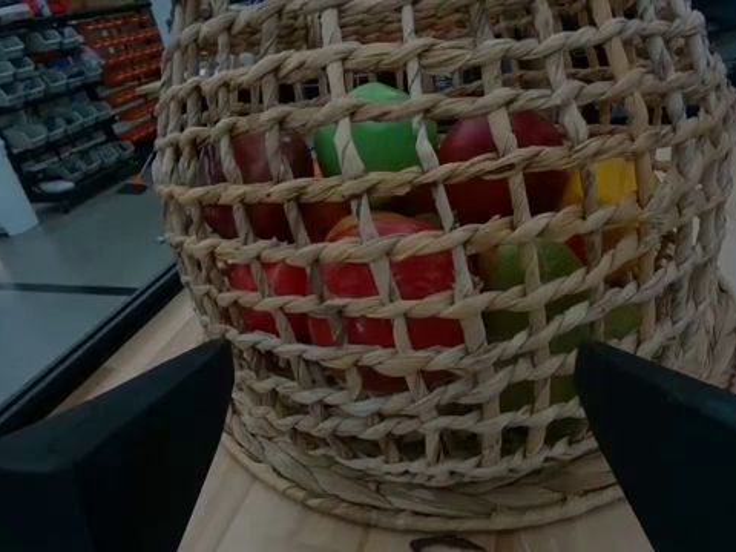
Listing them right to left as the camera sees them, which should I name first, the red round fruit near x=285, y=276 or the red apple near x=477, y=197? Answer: The red apple.
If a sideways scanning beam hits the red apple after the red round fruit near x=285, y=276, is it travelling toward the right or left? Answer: Right.
